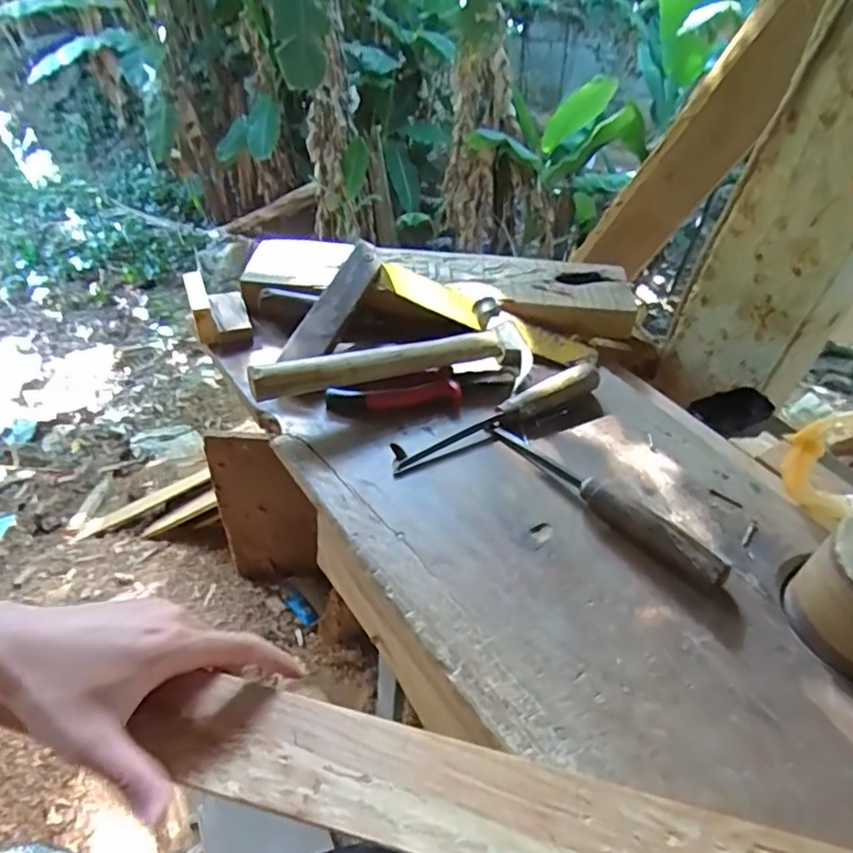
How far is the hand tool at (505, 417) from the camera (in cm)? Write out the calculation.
Edges: (393, 461), (599, 372)
Actual size parallel to the image plane ≈ 21.2 cm
Size in the image = √((599 - 393)² + (461 - 372)²) = 224 px
Focal length ≈ 600 px
Depth = focal length × actual size / size in the image = 600 × 21.2 / 224 = 56.8 cm
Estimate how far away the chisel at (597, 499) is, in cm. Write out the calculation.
Edges: (498, 428), (724, 583)
Actual size parallel to the image plane ≈ 23.0 cm
Size in the image = √((724 - 498)² + (583 - 428)²) = 274 px
Depth = focal length × actual size / size in the image = 600 × 23.0 / 274 = 50.4 cm
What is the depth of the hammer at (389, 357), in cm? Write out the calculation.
Edges: (247, 371), (530, 351)
Actual size parallel to the image plane ≈ 28.2 cm
Size in the image = √((530 - 247)² + (371 - 351)²) = 284 px
Depth = focal length × actual size / size in the image = 600 × 28.2 / 284 = 59.6 cm
